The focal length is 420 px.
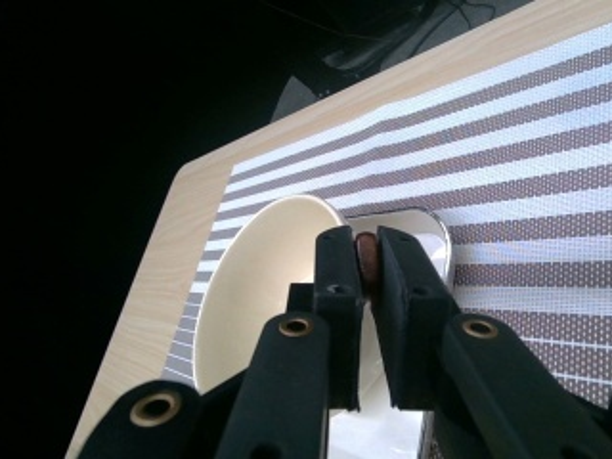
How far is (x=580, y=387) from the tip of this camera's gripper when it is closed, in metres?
0.115

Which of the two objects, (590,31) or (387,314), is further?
(590,31)

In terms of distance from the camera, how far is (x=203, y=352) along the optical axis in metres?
0.238

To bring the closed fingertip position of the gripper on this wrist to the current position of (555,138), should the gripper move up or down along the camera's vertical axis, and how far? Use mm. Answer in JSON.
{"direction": "up", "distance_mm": 52}

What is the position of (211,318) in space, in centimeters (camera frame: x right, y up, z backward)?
(-5.7, -5.3, -25.1)

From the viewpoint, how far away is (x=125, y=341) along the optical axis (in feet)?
1.685

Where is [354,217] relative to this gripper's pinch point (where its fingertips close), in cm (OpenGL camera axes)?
(2.1, 1.5, -17.3)

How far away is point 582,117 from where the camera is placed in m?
0.196

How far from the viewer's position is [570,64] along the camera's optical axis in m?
0.212

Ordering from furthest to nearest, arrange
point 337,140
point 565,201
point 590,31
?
point 337,140, point 590,31, point 565,201

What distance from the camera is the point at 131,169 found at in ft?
3.841

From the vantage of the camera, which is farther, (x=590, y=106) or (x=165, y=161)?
(x=165, y=161)

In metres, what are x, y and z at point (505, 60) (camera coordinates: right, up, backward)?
(0.121, 0.103, -0.247)

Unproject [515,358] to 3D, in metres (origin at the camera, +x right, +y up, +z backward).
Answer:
(0.031, -0.019, -0.060)

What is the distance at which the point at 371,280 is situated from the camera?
0.324 feet

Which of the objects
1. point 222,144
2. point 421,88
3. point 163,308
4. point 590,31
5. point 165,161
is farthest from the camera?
point 222,144

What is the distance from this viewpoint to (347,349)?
3.05 inches

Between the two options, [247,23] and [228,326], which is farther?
[247,23]

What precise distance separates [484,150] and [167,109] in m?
1.183

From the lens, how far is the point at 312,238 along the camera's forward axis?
0.245 metres

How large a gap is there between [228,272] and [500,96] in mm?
193

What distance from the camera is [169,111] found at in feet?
4.110

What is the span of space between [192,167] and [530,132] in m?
0.470

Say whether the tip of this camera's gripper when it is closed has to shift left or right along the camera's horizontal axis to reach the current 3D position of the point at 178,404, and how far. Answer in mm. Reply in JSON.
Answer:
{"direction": "left", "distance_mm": 30}

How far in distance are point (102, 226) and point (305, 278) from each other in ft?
3.288

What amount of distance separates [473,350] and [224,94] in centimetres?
142.6

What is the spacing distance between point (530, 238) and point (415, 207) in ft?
0.200
